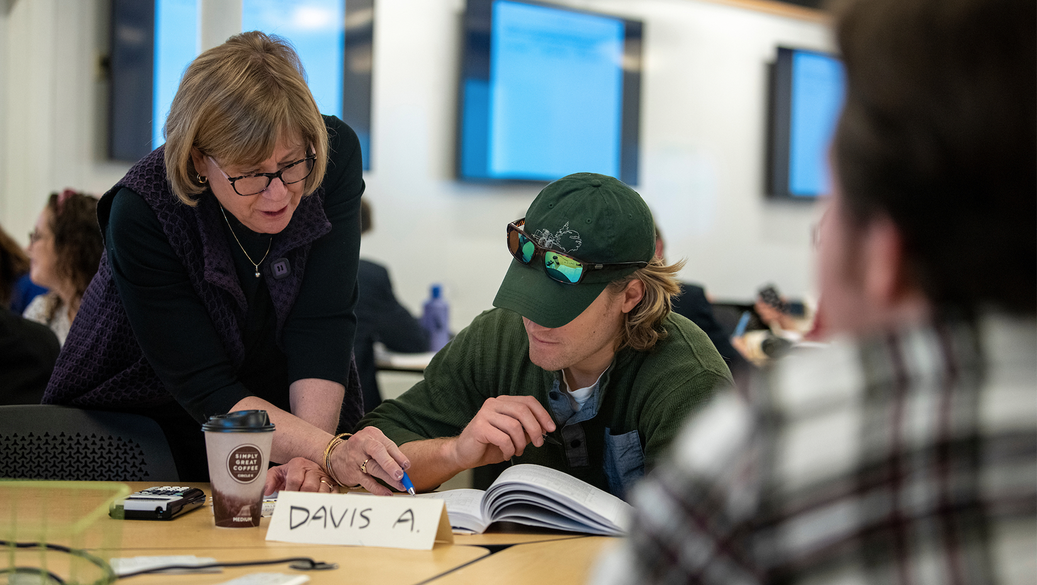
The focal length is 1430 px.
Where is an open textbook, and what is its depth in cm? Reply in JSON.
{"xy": [536, 503], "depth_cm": 184.0}
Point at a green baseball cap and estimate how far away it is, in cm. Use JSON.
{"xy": [581, 236], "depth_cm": 205.2}
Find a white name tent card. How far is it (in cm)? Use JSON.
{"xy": [360, 521], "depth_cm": 177.5}
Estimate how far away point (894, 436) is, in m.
1.129
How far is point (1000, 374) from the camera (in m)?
1.128
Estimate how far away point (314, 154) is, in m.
2.172
